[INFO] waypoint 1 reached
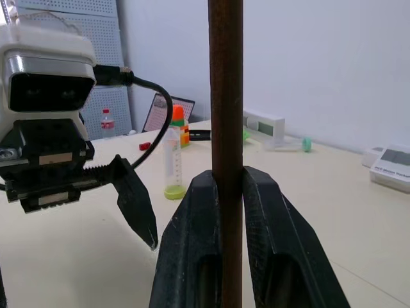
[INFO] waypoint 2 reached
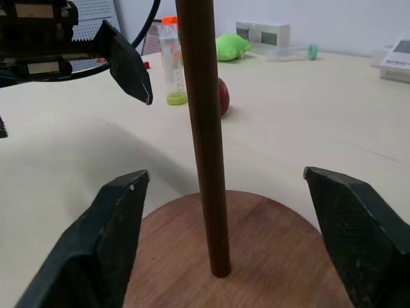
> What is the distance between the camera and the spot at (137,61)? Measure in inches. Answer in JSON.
{"answer_in": 6.2}
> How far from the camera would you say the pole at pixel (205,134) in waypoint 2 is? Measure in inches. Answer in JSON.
{"answer_in": 3.7}
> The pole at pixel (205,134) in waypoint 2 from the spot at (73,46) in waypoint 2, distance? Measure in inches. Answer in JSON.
{"answer_in": 5.4}
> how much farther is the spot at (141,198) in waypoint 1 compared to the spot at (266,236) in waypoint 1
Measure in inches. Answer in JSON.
{"answer_in": 4.7}
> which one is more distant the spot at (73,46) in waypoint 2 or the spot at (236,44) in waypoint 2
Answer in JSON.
{"answer": "spot at (236,44) in waypoint 2"}
